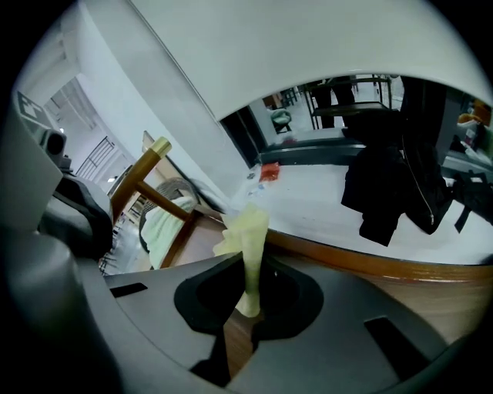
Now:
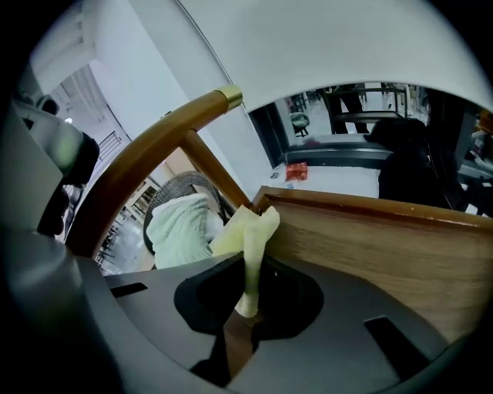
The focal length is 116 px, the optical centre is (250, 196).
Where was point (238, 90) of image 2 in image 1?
[165, 141]
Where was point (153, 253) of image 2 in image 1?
[148, 253]
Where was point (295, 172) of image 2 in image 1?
[268, 173]
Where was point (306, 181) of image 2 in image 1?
[277, 181]
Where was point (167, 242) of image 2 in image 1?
[158, 242]
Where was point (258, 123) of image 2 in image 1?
[229, 129]
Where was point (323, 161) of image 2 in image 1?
[295, 161]
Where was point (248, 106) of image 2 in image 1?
[217, 115]
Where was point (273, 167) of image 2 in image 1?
[250, 168]
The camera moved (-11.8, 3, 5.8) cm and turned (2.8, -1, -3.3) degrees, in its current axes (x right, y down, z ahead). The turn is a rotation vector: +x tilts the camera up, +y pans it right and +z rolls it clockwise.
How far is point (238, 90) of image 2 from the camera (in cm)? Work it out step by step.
Same point in image 1: (165, 141)
Lens distortion: too large to triangulate
Depth: about 10.5 cm
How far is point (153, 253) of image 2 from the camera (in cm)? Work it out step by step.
Same point in image 1: (148, 253)
Lens distortion: too large to triangulate
Depth: about 46.5 cm
